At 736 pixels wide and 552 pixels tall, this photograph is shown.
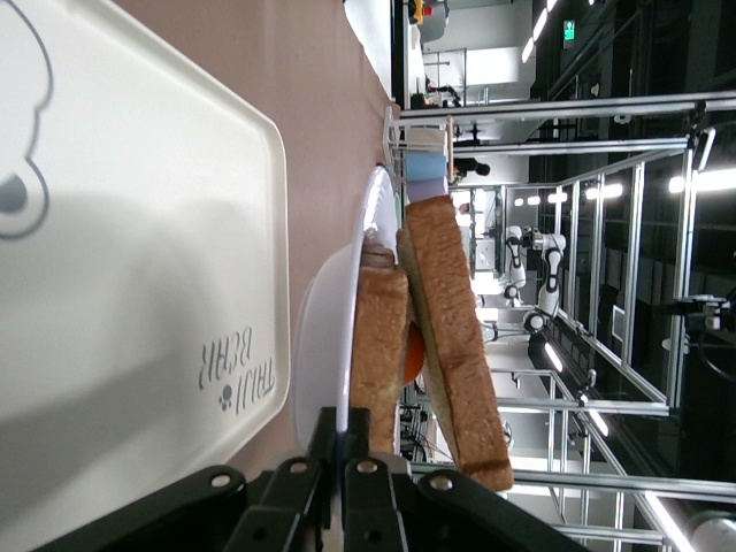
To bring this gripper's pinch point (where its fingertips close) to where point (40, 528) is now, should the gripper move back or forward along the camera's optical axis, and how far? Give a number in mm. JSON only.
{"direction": "forward", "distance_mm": 20}

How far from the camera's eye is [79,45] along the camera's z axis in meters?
0.20

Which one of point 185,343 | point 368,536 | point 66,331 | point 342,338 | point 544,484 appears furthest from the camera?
point 544,484

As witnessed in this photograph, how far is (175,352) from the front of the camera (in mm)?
275

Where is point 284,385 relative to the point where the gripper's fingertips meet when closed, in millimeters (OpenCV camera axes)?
(-75, 41, 274)

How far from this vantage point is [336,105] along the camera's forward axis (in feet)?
2.21

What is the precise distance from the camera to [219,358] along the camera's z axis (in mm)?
327

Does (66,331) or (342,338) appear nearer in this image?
(342,338)

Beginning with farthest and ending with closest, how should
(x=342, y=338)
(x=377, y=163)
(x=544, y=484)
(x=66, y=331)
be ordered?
(x=544, y=484), (x=377, y=163), (x=66, y=331), (x=342, y=338)

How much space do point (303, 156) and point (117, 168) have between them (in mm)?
313

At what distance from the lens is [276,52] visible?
44.2 centimetres

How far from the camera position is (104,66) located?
0.22 m

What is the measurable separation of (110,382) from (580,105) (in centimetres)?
137.4

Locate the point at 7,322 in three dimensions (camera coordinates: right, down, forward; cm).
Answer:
(-14.0, 1.6, 17.0)

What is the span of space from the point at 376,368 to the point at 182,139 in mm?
211

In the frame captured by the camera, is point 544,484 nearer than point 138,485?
No

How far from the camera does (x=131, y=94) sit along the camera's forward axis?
0.24 metres

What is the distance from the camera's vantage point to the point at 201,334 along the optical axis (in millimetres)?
304

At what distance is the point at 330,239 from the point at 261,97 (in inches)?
10.43

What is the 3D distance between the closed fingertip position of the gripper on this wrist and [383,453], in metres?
0.03

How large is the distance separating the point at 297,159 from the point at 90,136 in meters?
0.31

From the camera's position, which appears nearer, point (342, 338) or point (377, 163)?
point (342, 338)

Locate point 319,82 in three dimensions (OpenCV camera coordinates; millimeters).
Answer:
(-69, -262, 586)

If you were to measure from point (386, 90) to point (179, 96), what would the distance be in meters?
1.05

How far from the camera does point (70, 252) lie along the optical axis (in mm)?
198

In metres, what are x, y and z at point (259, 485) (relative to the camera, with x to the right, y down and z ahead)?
(-0.030, 0.054, 0.118)

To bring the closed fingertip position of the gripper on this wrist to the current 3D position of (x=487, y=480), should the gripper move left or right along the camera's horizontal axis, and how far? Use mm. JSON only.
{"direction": "right", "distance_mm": 51}
